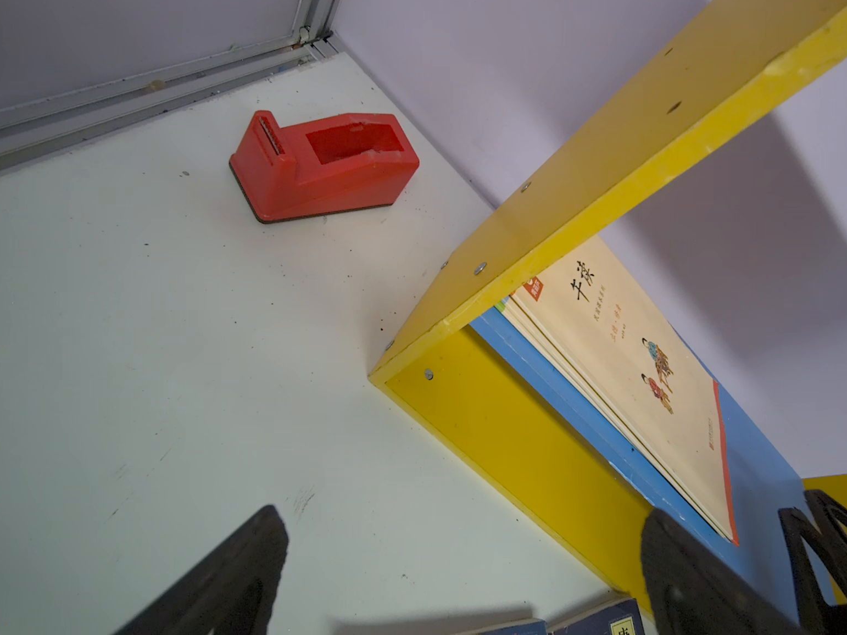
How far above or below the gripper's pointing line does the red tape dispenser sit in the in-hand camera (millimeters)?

Up by 52 millimetres.

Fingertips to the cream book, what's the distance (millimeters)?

~218 millimetres.

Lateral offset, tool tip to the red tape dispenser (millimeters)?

Left by 111 millimetres.

